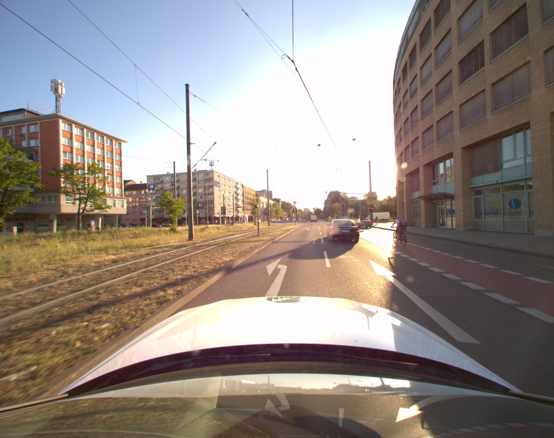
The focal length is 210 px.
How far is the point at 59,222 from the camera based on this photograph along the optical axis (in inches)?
1790

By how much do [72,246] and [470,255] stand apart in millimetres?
19983

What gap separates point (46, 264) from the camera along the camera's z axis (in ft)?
25.8

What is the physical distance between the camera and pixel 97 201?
40.8 m

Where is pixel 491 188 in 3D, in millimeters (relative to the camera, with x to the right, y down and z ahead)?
(16175, -2203, 15929)

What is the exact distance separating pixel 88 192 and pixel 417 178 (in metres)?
53.9

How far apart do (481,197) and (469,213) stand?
4.69 feet

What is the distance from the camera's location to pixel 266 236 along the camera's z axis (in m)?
16.9

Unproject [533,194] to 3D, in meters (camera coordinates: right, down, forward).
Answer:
(14.91, -1.33, 12.22)

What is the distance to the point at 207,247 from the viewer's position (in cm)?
1108

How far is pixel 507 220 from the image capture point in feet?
47.1

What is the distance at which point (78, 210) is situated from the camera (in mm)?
39222

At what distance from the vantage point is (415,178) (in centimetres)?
2643

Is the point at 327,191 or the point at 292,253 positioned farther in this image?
the point at 327,191

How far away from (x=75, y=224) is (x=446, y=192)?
6917 centimetres

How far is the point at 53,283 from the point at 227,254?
4.77m

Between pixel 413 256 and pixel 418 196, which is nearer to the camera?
pixel 413 256

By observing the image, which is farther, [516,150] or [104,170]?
[104,170]

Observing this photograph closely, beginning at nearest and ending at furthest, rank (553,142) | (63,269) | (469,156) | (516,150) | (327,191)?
(63,269) < (553,142) < (516,150) < (469,156) < (327,191)

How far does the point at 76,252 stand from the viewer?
10.0 meters

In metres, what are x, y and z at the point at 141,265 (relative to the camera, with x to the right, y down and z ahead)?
(-4.83, 1.62, 7.19)

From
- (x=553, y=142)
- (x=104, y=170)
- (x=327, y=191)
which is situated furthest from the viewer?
(x=104, y=170)

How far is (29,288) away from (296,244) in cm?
967
